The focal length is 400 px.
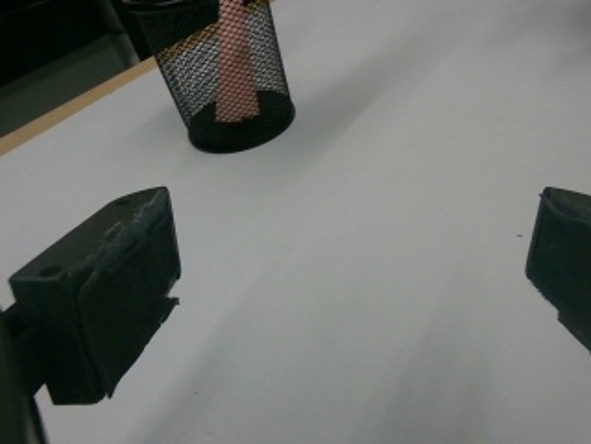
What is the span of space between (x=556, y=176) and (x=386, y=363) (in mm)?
142

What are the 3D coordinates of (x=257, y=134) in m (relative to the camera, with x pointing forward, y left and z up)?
(0.283, 0.026, 0.061)

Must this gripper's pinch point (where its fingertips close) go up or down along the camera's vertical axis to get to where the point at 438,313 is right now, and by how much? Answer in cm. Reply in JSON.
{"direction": "down", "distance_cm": 3.5}

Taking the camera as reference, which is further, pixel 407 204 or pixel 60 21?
pixel 60 21

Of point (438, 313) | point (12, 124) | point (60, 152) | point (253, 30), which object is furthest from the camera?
point (12, 124)

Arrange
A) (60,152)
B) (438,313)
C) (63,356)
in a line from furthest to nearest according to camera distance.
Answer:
(60,152) → (438,313) → (63,356)

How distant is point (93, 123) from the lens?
378 mm

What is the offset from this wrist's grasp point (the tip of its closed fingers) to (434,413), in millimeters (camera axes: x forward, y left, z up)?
(22, -29, -63)

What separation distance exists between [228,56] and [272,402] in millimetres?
196

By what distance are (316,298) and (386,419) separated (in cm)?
5.9

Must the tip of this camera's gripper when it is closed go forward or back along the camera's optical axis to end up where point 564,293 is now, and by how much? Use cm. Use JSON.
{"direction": "back", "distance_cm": 3.1}

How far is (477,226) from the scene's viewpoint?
0.190m

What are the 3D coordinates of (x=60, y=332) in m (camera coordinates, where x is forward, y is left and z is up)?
(0.066, 0.037, -0.017)

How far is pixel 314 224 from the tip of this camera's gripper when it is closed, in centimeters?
10.5

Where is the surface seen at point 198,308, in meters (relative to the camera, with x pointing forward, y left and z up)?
(0.190, 0.045, -0.040)

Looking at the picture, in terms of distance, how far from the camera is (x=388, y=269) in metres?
0.183

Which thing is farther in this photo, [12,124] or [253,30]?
[12,124]

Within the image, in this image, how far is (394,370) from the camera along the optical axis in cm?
14.7

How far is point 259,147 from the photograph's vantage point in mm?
286

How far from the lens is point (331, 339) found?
0.162 meters

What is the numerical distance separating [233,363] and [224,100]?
17.0 centimetres

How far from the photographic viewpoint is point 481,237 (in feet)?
0.606

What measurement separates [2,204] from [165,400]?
0.224 metres

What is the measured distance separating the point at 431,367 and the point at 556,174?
0.135 metres

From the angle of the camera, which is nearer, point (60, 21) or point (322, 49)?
point (322, 49)

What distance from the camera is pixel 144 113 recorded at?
0.369 meters

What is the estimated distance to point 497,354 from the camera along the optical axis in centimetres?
14.2
